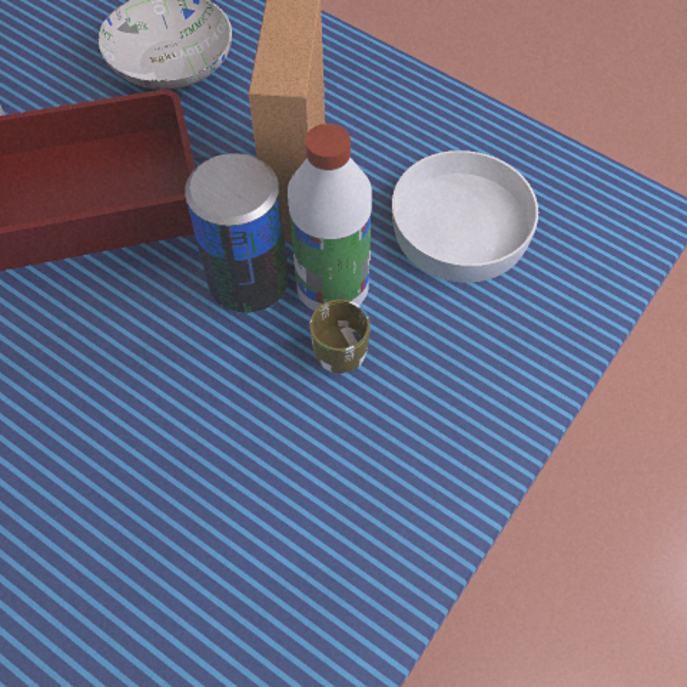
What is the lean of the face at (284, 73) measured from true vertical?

About 90 degrees.

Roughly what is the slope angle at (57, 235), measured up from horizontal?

About 90 degrees.

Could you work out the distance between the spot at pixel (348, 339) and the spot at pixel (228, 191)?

About 6 inches.

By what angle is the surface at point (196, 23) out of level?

About 38 degrees.

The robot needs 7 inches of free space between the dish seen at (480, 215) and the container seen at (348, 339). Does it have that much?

No.

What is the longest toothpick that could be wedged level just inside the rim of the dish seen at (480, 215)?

About 5 inches.

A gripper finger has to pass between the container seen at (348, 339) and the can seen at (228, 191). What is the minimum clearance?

About 2 inches.

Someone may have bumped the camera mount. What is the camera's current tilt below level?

About 60 degrees.

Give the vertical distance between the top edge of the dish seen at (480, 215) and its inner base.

About 1 inch.

